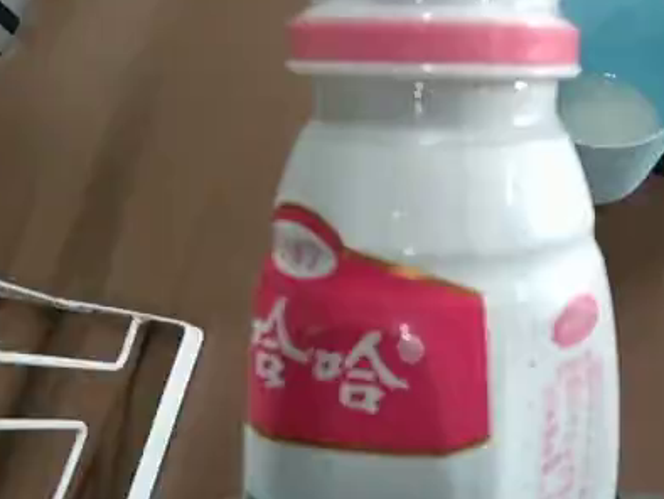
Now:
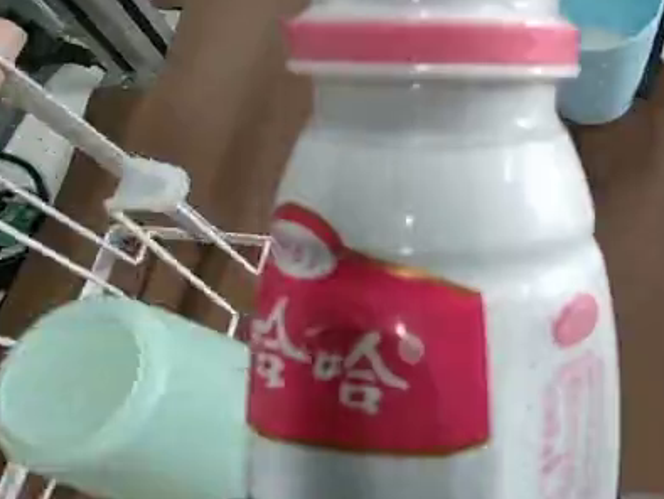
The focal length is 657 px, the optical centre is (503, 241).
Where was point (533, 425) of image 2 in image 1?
moved
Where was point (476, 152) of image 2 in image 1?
moved
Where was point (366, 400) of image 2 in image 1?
moved
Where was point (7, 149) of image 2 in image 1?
out of view
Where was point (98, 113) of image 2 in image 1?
out of view
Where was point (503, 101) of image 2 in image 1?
moved
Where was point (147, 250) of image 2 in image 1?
out of view
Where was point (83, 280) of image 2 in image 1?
out of view
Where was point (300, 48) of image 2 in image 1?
on the gripper
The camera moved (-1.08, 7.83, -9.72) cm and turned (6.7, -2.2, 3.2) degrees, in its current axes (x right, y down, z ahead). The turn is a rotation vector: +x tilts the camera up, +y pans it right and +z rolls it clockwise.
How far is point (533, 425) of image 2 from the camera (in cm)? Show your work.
Match in image 1: it moved, so can't triangulate
Depth by eye ≈ 8.6 cm
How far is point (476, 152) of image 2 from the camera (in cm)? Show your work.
Match in image 1: it moved, so can't triangulate
Depth by eye ≈ 8.2 cm
